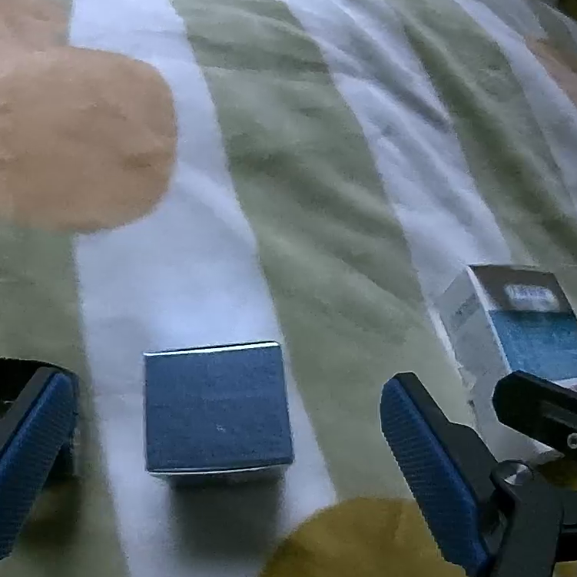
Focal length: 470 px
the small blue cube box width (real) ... 3.9cm
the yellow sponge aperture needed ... no yellow sponge in view
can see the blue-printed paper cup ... no
